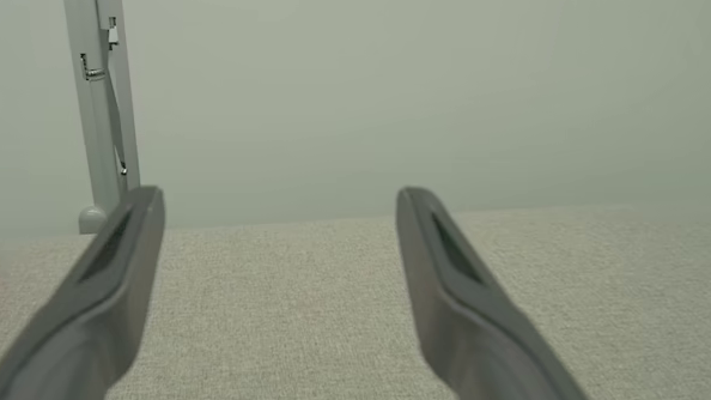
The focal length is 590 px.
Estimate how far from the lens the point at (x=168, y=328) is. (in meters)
Around 0.34 m.

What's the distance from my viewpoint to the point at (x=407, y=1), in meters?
Around 0.71 m.

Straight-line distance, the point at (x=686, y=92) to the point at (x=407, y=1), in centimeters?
Around 40 cm.

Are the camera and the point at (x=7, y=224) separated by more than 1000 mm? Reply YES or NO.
NO.

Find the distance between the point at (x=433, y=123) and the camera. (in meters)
Around 0.78 m.

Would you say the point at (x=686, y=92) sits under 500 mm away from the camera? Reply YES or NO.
NO.

